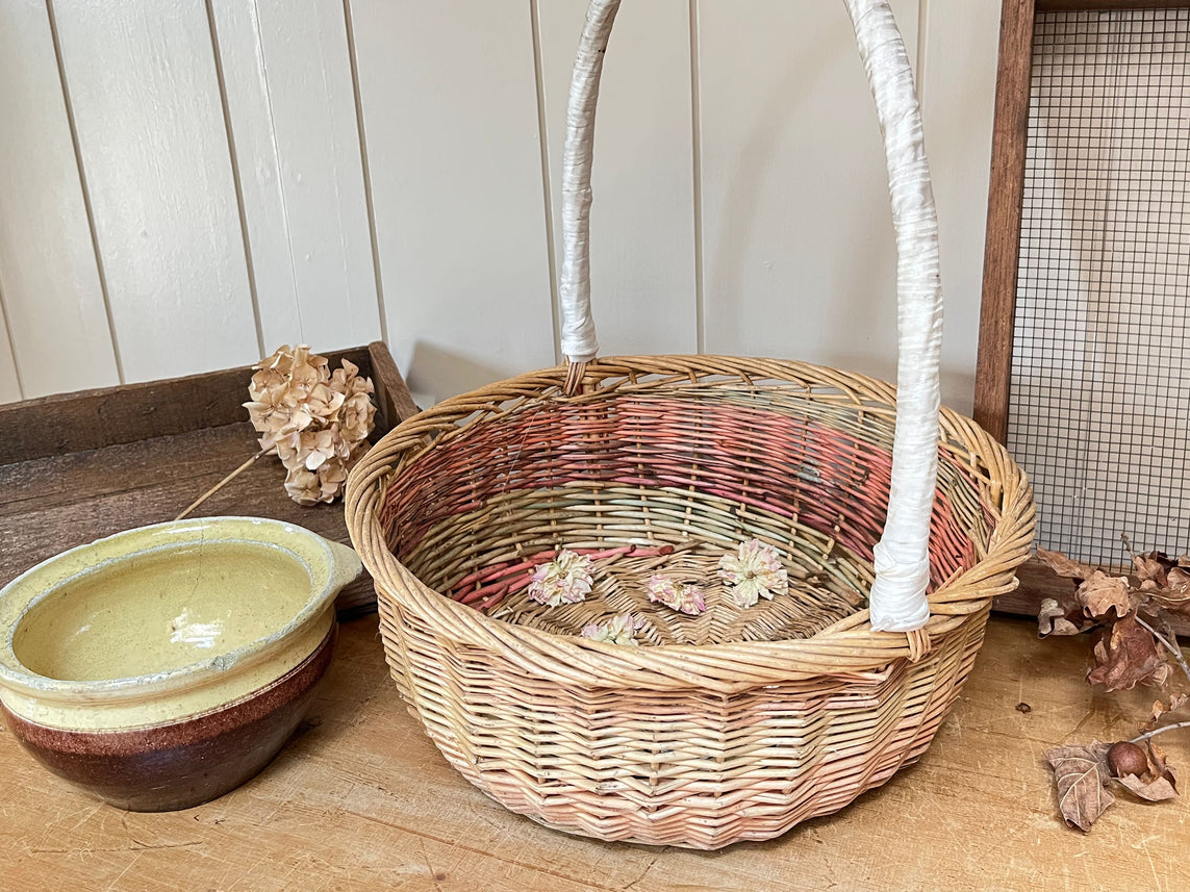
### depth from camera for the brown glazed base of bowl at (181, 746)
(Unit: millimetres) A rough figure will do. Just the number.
613

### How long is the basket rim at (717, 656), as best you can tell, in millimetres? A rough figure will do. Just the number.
300

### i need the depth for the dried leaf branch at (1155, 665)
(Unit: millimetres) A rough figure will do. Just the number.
688

